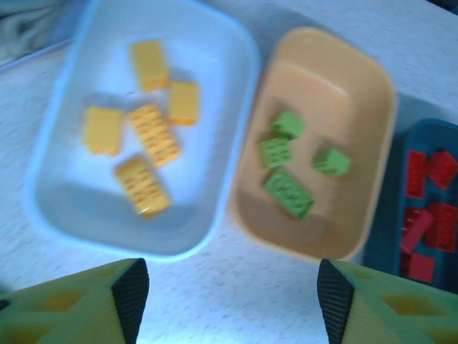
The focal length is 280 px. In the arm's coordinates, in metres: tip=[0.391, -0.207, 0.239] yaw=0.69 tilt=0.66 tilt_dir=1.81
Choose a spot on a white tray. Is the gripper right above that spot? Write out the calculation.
White tray: at (43, 193)
Where the gripper would land: (168, 225)
Offset right in the image ≈ -0.105 m
Offset up in the image ≈ 0.030 m
Image right, in the arm's axes = (cos(yaw), sin(yaw)) = (cos(0.69), sin(0.69)) = (0.771, 0.637)
Image up, in the arm's axes = (-sin(yaw), cos(yaw)) = (-0.637, 0.771)
Move = offset right × image right + offset up × image up = -0.105 × (0.771, 0.637) + 0.030 × (-0.637, 0.771) = (-0.100, -0.044) m
New position = tip + move = (0.391, -0.207) + (-0.100, -0.044) = (0.291, -0.251) m
Distance to move = √((-0.100)² + (-0.044)²) = 0.109 m
Lined up (within 0.02 m)? 0.109 ≥ 0.02, so no
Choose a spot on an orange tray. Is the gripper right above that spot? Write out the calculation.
Orange tray: at (358, 94)
Where the gripper would land: (168, 225)
Offset right in the image ≈ 0.234 m
Offset up in the image ≈ 0.165 m
Image right, in the arm's axes = (cos(yaw), sin(yaw)) = (cos(0.69), sin(0.69)) = (0.771, 0.637)
Image up, in the arm's axes = (-sin(yaw), cos(yaw)) = (-0.637, 0.771)
Move = offset right × image right + offset up × image up = 0.234 × (0.771, 0.637) + 0.165 × (-0.637, 0.771) = (0.075, 0.276) m
New position = tip + move = (0.391, -0.207) + (0.075, 0.276) = (0.466, 0.069) m
Distance to move = √(0.075² + 0.276²) = 0.286 m
Lined up (within 0.02 m)? 0.286 ≥ 0.02, so no
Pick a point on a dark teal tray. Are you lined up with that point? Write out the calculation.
Dark teal tray: at (382, 236)
Where the gripper would land: (168, 225)
Offset right in the image ≈ 0.253 m
Offset up in the image ≈ -0.016 m
Image right, in the arm's axes = (cos(yaw), sin(yaw)) = (cos(0.69), sin(0.69)) = (0.771, 0.637)
Image up, in the arm's axes = (-sin(yaw), cos(yaw)) = (-0.637, 0.771)
Move = offset right × image right + offset up × image up = 0.253 × (0.771, 0.637) + (-0.016) × (-0.637, 0.771) = (0.205, 0.149) m
New position = tip + move = (0.391, -0.207) + (0.205, 0.149) = (0.596, -0.058) m
Distance to move = √(0.205² + 0.149²) = 0.253 m
Lined up (within 0.02 m)? 0.253 ≥ 0.02, so no
